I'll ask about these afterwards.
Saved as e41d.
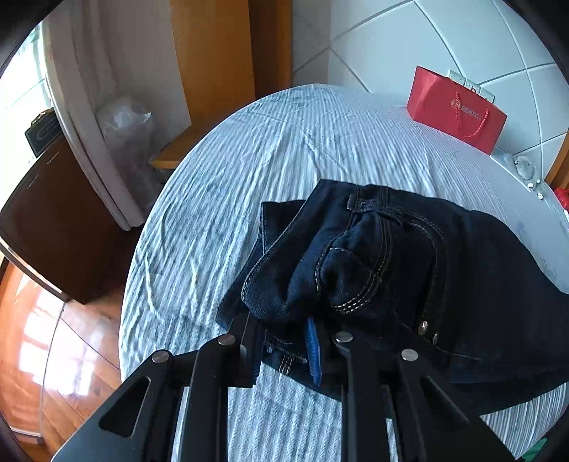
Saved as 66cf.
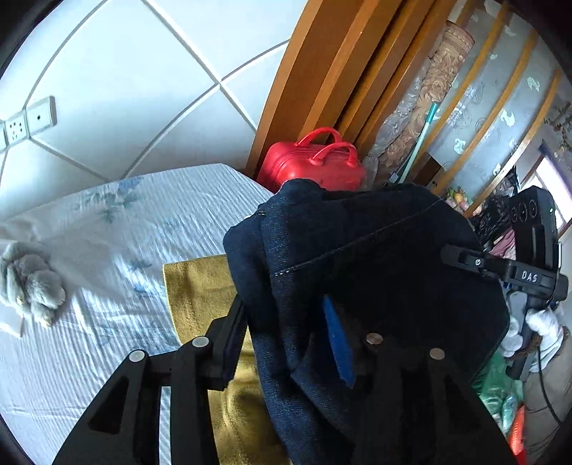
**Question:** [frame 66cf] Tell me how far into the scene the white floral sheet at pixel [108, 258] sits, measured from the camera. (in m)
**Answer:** ~0.239 m

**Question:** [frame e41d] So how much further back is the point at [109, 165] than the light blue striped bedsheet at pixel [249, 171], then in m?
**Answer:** ~0.499 m

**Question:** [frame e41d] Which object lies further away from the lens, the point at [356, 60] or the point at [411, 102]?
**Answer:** the point at [356, 60]

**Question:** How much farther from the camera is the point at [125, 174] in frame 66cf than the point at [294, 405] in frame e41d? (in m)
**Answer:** 0.351 m

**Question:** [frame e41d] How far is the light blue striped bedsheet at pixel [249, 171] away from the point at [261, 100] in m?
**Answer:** ~0.285 m

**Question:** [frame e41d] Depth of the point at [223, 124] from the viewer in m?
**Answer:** ~0.361 m

